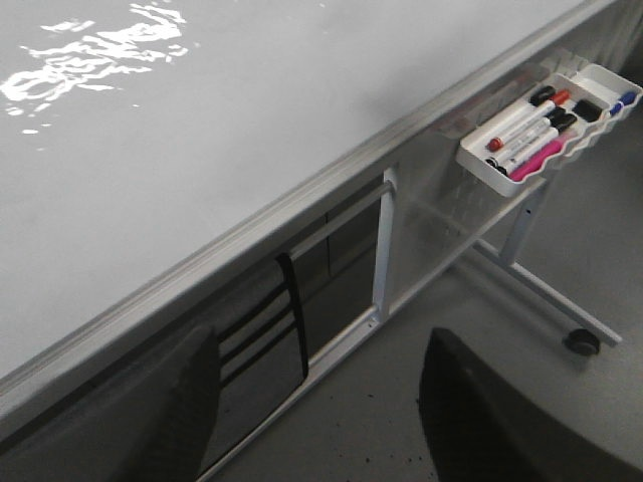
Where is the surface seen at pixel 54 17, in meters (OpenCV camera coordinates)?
(-0.136, -0.104, 0.255)

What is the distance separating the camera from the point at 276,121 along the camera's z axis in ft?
1.091

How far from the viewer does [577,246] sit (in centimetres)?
130.9

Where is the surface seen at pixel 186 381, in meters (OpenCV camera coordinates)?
(-0.024, 0.028, 0.088)

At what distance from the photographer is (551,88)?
633mm

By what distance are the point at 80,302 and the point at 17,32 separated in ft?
0.476

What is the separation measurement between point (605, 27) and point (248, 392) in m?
0.658

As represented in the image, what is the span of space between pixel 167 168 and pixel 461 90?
25.2cm

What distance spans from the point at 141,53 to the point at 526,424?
0.273 metres

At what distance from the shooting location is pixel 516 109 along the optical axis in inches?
24.14

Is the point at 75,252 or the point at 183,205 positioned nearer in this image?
the point at 75,252

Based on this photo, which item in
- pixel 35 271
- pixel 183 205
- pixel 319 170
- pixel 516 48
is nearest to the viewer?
pixel 35 271

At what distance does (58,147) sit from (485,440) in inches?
10.20

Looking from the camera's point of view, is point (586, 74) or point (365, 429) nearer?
point (586, 74)

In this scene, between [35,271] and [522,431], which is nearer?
[522,431]

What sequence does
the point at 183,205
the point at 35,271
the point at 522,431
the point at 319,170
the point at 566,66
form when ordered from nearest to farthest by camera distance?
the point at 522,431 < the point at 35,271 < the point at 183,205 < the point at 319,170 < the point at 566,66

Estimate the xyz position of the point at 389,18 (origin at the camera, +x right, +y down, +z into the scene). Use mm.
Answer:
(50, -149, 368)

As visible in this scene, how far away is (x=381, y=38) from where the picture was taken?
367mm

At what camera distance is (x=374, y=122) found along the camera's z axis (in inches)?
14.81

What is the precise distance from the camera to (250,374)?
0.517 meters

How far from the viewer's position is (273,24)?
32.0 centimetres

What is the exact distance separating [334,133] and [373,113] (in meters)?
0.038

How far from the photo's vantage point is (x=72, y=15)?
0.850ft
